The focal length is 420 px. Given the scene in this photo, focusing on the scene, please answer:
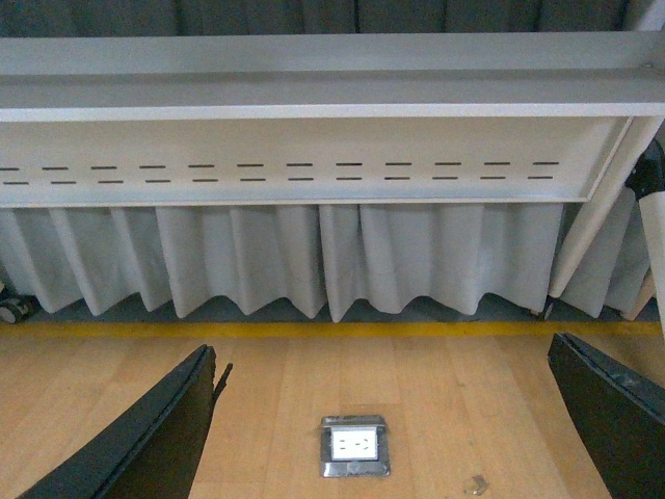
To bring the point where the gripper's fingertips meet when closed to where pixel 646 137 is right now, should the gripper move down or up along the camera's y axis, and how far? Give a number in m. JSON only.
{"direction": "up", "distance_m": 0.213}

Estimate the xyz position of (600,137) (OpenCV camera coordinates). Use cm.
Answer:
(47.3, -20.7, 72.6)

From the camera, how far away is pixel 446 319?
101.0 centimetres

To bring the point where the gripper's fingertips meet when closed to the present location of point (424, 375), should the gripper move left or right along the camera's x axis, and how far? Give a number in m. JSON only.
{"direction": "right", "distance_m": 0.181}

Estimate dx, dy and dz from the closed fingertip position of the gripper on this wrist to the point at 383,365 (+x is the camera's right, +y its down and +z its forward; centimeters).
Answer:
(10.0, 21.3, 77.8)

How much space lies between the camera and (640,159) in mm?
741

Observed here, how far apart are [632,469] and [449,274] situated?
889 mm

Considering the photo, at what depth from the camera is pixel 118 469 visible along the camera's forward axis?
63 millimetres

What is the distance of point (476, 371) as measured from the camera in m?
0.860

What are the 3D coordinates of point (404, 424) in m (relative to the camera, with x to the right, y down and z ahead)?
(0.132, 0.315, 0.764)

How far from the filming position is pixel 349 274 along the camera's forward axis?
3.067ft

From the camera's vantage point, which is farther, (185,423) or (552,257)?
(552,257)

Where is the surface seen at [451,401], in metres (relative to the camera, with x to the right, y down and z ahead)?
(0.230, 0.287, 0.803)

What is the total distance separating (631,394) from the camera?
0.075 m

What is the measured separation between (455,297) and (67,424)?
2.749 ft

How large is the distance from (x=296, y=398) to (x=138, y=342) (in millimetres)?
422

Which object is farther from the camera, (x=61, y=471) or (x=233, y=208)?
(x=233, y=208)

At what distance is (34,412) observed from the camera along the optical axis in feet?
2.632

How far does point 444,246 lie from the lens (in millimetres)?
928

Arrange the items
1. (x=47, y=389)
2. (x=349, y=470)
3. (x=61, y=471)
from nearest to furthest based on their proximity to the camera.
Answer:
(x=61, y=471)
(x=349, y=470)
(x=47, y=389)

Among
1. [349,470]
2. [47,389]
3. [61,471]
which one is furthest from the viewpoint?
[47,389]

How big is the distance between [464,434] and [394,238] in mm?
427

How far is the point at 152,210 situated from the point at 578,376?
97.6cm

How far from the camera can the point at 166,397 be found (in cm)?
7.9

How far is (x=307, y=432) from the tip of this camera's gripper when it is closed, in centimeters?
72.2

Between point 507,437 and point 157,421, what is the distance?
80.4 centimetres

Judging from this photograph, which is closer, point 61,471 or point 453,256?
point 61,471
